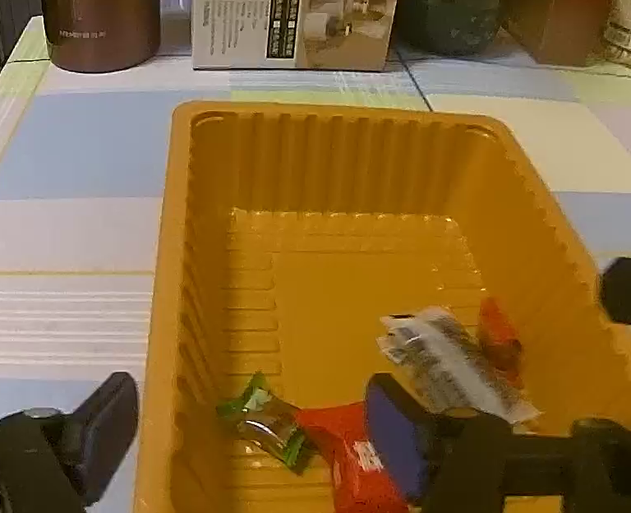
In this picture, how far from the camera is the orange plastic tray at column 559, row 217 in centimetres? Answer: Roughly 31.4cm.
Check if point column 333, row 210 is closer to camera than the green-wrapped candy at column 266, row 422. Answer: No.
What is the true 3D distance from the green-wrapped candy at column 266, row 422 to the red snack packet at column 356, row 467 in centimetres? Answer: Roughly 4.7cm.
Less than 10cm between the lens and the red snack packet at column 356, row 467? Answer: No.
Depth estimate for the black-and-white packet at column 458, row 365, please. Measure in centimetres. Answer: Roughly 27.9cm.
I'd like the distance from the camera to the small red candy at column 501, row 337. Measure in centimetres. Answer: Roughly 29.2cm.
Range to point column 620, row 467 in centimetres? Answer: Roughly 8.6cm.
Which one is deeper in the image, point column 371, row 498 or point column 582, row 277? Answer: Point column 582, row 277.
